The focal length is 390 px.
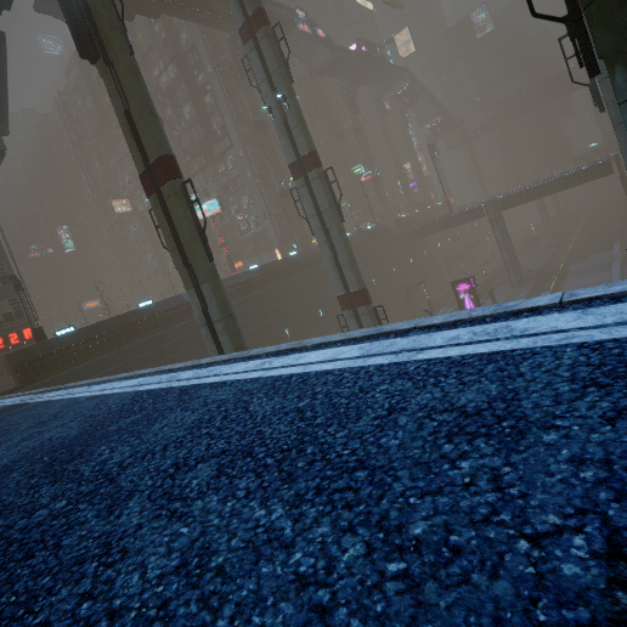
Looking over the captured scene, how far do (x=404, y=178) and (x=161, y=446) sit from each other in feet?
255

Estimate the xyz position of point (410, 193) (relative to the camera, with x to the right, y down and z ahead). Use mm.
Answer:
(18585, -23422, 74545)

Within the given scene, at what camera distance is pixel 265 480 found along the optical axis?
213cm

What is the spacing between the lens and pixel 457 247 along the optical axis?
2949 inches

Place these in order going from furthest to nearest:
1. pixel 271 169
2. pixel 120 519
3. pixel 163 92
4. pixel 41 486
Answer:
pixel 163 92 > pixel 271 169 > pixel 41 486 > pixel 120 519

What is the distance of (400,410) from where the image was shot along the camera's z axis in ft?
7.73

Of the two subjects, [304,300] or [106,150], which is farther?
[106,150]

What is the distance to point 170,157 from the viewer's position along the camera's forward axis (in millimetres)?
15501

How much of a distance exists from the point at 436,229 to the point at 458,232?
25.6 metres

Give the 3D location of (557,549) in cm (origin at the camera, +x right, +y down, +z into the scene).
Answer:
(69, 66, 119)

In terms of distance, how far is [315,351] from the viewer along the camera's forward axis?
462 centimetres

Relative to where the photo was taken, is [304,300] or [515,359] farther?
[304,300]

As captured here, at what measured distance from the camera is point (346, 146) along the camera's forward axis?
2787 inches

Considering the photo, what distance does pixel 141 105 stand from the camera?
49.3 ft

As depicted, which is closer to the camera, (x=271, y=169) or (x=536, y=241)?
(x=271, y=169)

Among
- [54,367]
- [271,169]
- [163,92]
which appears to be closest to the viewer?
[54,367]

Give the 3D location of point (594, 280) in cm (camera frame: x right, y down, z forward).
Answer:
(3308, -416, 4713)

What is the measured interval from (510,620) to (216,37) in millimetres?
64992

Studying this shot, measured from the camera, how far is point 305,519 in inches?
67.2

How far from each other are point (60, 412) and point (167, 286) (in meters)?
70.3

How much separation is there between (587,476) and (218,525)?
1524 mm

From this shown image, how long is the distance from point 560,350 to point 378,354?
1.48m

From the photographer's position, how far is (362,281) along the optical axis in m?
24.5
